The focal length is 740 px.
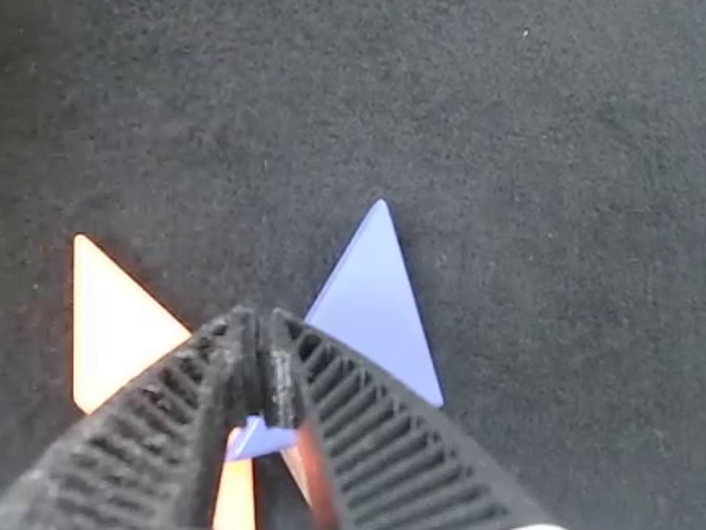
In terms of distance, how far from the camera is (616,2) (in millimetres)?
220

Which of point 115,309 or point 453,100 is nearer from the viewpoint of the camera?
point 115,309

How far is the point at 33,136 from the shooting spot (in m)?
0.168

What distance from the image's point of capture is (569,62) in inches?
8.28

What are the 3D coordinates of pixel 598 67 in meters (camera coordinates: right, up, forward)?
(0.069, 0.056, 0.212)

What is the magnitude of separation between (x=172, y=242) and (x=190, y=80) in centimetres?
4.2

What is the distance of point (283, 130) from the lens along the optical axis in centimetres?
18.4

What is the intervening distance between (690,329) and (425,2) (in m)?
0.111

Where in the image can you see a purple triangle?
[375, 303]

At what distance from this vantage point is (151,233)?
6.65 inches

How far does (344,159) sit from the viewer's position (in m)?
0.186

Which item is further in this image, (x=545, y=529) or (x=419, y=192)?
(x=419, y=192)

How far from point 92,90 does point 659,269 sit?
0.151m

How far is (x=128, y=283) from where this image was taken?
161 mm

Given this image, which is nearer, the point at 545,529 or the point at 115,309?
the point at 545,529

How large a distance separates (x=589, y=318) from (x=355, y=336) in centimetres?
6.7

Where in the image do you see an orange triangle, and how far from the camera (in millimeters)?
[115, 327], 158 millimeters

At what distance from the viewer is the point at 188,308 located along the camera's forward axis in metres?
0.167

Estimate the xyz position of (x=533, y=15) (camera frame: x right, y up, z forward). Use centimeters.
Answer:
(5.1, 7.1, 21.1)
